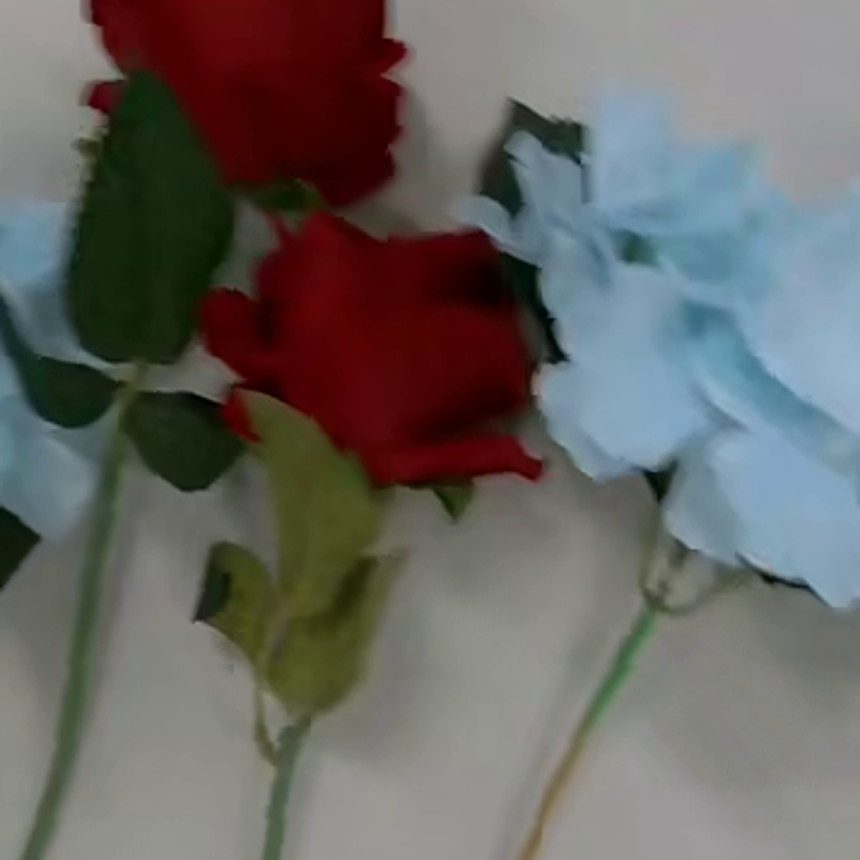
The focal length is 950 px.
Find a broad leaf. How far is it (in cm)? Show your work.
Position in the image: (155, 218)
Opposite edges: (109, 360), (188, 120)
Size in pixels = sqrt((188 - 109)^2 + (360 - 120)^2) = 253 px
True size ≈ 5.5 cm
Depth = focal length * true size / size in pixels = 950 * 5.5 / 253 = 20.7 cm
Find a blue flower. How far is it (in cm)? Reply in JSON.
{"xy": [832, 454], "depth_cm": 21.0}
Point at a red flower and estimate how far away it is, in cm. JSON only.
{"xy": [271, 54], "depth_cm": 22.2}
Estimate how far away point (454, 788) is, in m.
0.267
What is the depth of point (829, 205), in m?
0.240
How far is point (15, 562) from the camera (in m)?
0.278
